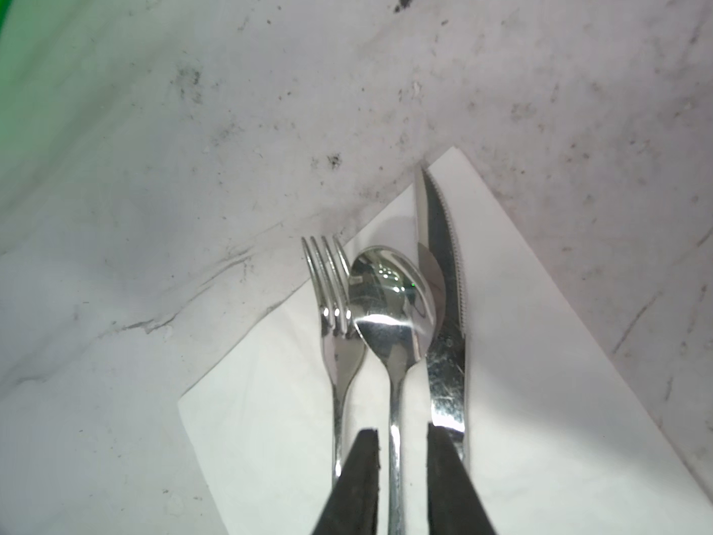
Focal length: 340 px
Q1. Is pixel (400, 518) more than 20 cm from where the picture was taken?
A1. No.

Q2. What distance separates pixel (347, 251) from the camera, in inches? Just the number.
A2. 5.6

